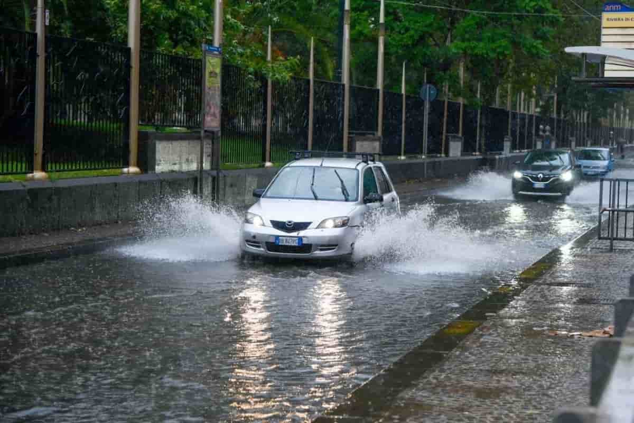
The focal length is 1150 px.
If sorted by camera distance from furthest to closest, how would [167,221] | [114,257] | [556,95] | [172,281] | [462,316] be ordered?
[556,95], [167,221], [114,257], [172,281], [462,316]

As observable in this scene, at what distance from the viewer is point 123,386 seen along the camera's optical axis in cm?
727

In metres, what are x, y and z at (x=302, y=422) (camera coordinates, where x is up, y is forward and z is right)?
(-1.17, 6.40, -0.08)

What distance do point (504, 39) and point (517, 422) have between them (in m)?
36.8

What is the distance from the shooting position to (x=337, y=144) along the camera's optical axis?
33031 mm

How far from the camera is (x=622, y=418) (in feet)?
11.1

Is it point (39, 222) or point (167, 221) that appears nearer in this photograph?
point (39, 222)

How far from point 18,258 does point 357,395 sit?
7750 millimetres

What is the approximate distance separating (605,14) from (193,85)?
2769 centimetres

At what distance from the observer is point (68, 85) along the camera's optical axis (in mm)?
17859

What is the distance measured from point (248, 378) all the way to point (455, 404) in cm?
157

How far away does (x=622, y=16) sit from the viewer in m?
46.1

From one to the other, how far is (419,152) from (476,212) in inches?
657

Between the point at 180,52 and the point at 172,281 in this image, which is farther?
the point at 180,52

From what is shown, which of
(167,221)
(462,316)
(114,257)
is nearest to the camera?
(462,316)

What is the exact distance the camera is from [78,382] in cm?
738

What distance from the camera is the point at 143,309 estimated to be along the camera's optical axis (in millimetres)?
10516

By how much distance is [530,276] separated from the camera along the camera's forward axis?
1356 centimetres

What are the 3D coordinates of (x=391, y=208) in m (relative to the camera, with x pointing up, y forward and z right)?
(0.04, 16.70, 1.08)

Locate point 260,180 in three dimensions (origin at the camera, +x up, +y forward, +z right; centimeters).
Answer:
(66, 2459, -120)

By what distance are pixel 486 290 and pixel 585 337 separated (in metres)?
3.21

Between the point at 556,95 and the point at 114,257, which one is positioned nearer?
the point at 114,257

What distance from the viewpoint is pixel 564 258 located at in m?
15.7
